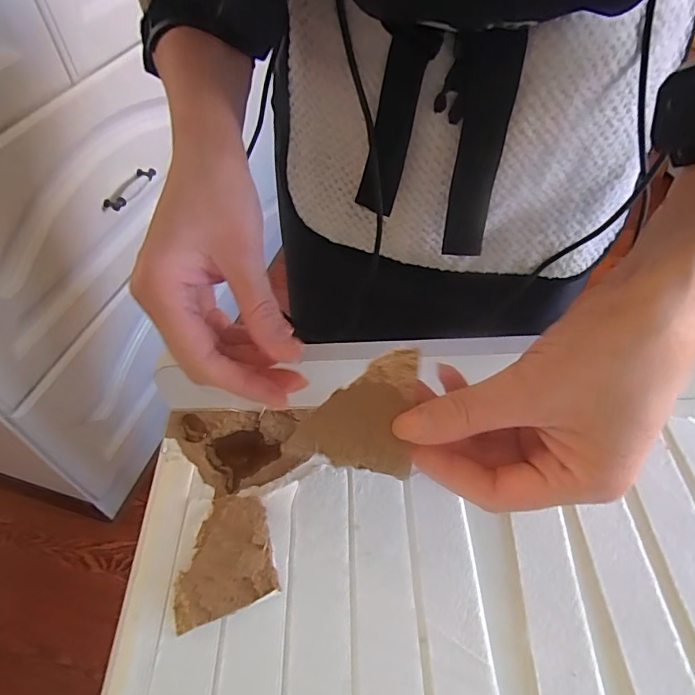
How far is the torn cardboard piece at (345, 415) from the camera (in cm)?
22.1
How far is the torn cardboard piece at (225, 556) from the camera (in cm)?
25.4
